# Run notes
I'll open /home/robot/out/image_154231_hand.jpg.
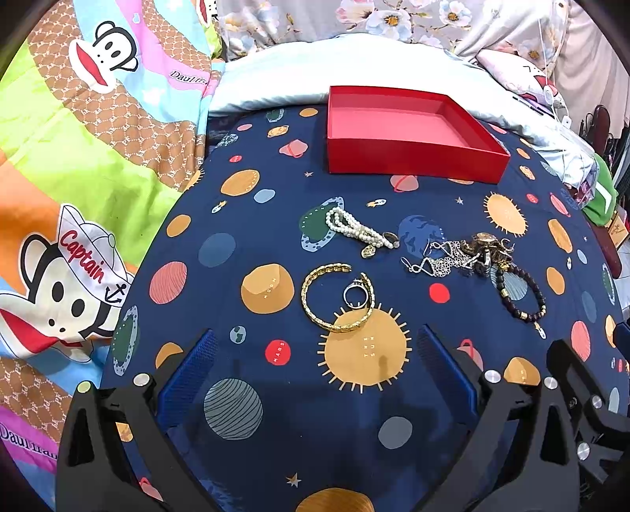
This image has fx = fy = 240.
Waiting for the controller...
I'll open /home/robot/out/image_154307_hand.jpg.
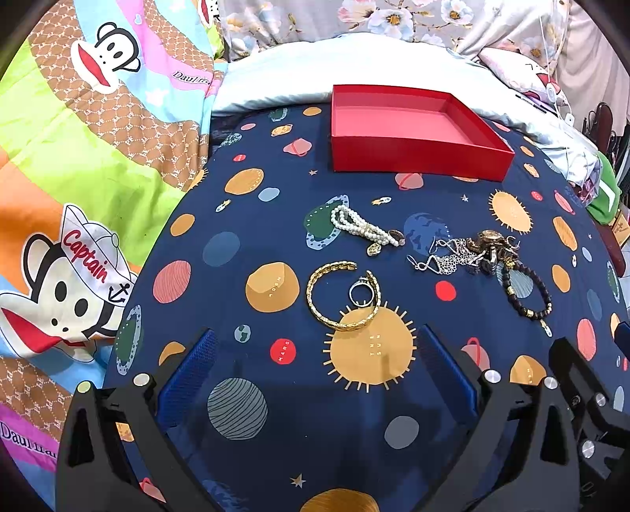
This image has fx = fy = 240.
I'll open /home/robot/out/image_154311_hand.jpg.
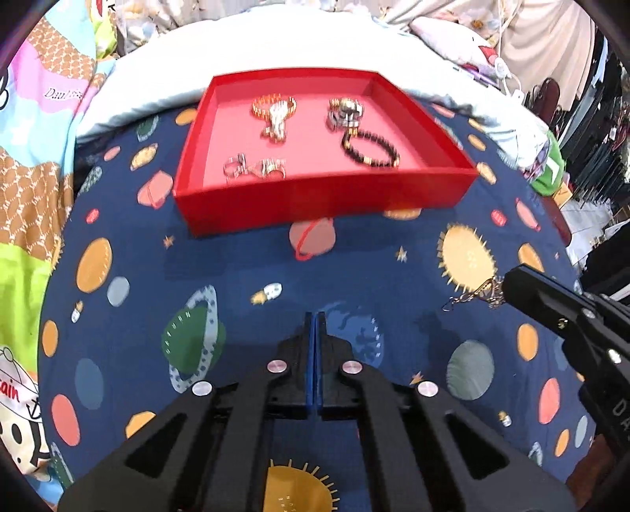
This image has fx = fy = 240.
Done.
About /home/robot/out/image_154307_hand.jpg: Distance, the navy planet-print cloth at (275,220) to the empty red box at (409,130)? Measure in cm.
27.4
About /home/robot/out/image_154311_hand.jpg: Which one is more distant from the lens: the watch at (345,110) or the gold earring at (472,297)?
watch
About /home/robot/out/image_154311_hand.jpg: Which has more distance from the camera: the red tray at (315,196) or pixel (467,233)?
pixel (467,233)
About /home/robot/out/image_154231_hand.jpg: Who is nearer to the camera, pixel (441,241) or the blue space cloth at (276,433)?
blue space cloth at (276,433)
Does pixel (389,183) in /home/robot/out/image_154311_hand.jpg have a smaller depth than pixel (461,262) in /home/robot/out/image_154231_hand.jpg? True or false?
True
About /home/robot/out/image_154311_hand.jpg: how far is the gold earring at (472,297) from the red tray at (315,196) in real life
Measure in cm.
14.9
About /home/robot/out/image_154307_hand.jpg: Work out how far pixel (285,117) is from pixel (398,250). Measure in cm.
35.4
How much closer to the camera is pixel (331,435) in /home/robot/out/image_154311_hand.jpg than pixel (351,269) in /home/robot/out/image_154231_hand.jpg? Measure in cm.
8.6
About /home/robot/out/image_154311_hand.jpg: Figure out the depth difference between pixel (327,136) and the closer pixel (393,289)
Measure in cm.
7.9
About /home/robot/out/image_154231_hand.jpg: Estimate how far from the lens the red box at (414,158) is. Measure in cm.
24.9
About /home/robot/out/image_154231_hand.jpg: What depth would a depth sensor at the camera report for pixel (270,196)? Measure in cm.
26.8
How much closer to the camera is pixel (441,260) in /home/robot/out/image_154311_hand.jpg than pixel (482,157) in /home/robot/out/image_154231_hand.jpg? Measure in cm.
4.6
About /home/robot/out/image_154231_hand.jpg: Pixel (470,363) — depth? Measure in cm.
7.3
